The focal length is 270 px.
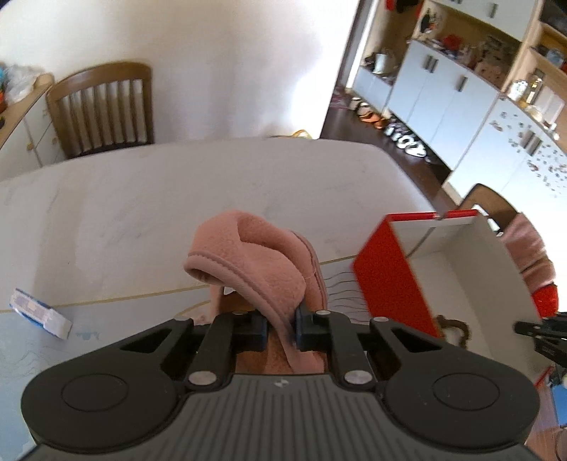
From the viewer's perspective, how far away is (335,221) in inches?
16.26

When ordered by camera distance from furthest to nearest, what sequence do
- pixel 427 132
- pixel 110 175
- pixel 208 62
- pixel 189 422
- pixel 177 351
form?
1. pixel 427 132
2. pixel 208 62
3. pixel 110 175
4. pixel 177 351
5. pixel 189 422

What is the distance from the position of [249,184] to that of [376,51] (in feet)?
9.82

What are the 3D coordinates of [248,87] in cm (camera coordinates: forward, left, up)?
(105.7, 14.7, 66.6)

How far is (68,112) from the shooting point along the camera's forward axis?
0.72m

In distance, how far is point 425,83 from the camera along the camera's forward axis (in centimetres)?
178.0

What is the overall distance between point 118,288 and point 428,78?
8.242 ft

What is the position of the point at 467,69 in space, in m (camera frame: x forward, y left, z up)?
(1.340, -1.431, 1.275)

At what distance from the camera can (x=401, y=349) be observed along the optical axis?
0.230ft

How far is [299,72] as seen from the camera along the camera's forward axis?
3.494ft

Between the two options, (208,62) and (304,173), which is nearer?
(304,173)

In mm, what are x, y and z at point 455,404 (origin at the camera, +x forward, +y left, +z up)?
(42, -41, -39)

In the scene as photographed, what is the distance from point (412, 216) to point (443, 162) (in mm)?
2141

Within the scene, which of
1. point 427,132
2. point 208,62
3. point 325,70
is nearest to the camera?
point 208,62

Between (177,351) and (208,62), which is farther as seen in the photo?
(208,62)

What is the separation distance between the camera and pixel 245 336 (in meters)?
0.09

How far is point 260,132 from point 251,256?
128.8cm

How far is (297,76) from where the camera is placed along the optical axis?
42.49 inches

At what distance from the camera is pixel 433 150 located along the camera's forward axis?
1952 mm

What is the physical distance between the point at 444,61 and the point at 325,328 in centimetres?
242.2

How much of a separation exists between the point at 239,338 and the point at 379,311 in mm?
251

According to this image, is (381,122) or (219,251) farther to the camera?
(381,122)

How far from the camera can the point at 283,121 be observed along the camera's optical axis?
50.17 inches
